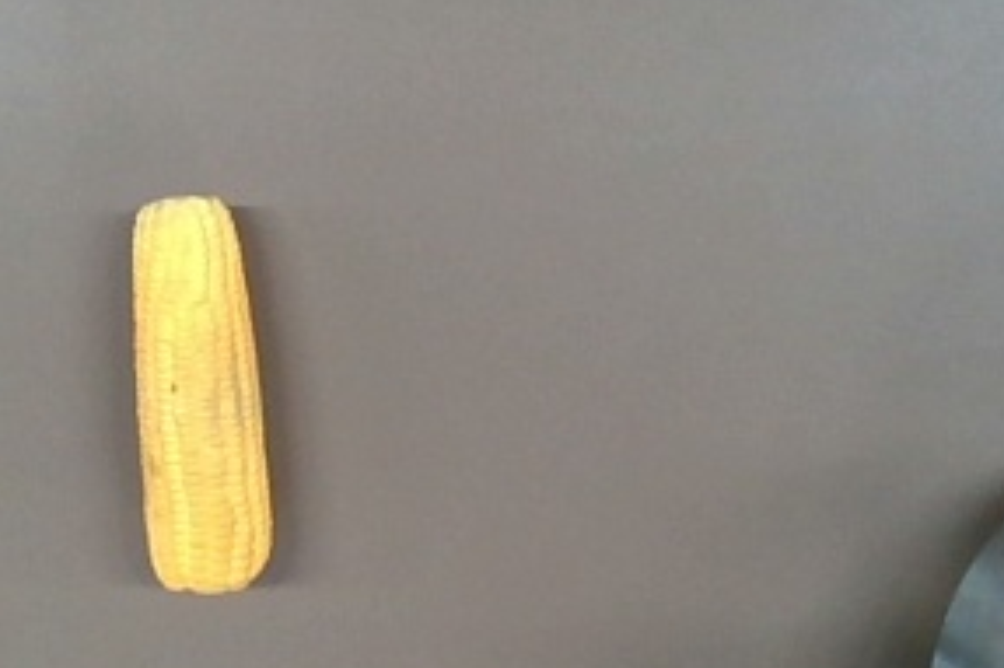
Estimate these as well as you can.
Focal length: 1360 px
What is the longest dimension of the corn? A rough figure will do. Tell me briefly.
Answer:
Somewhere around 153 mm.
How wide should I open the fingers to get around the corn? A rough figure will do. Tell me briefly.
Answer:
Around 45 mm, I'd say.
